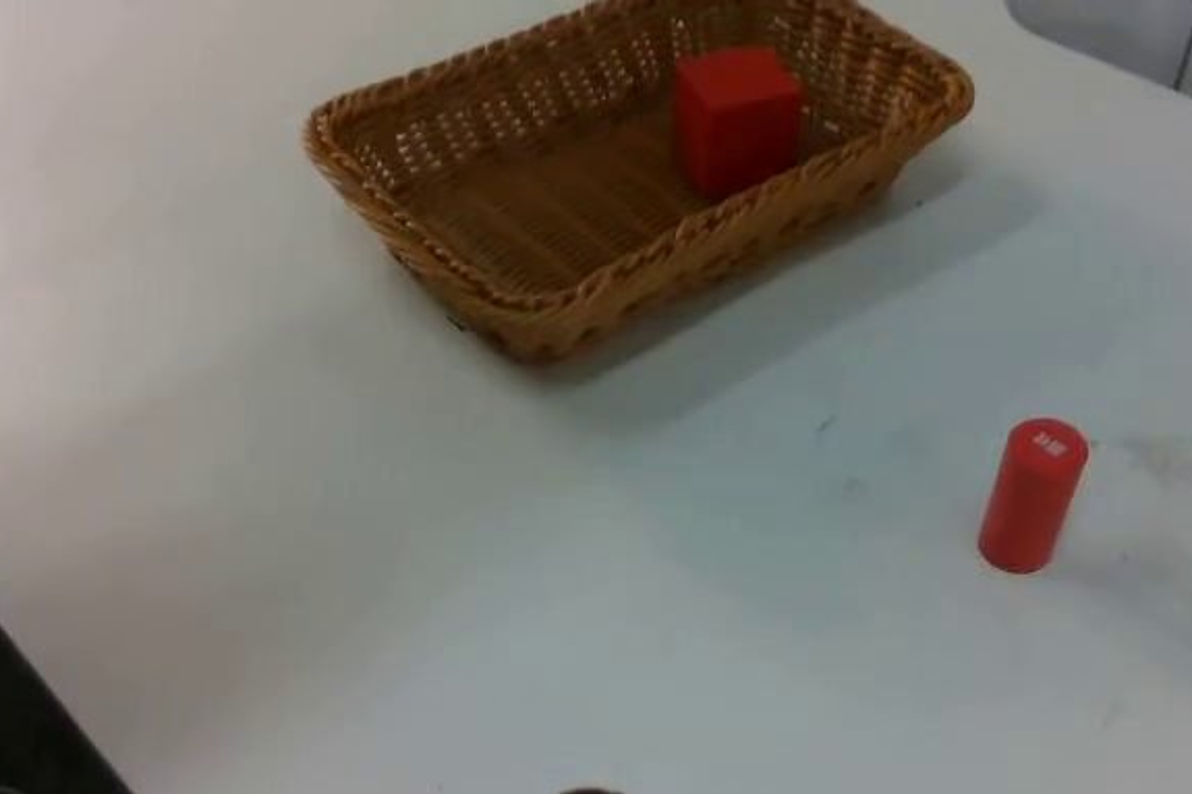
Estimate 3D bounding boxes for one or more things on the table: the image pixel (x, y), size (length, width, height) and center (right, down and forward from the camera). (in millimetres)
red cylinder: [1043, 463], [28, 24, 60], [165, 41, 477] mm

